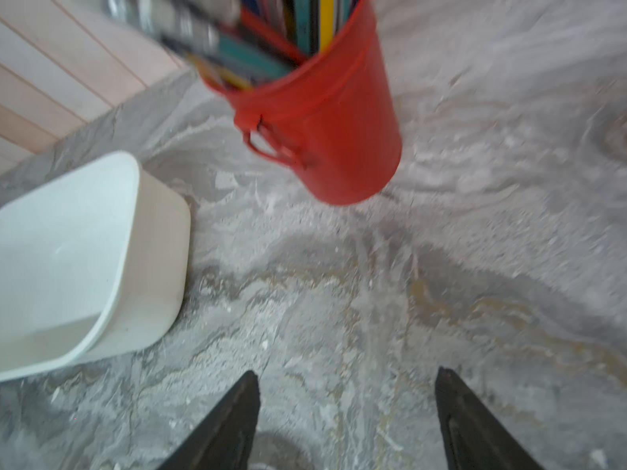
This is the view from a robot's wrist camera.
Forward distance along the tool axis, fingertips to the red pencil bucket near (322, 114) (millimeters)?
83 mm.
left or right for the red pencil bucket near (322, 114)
Left.
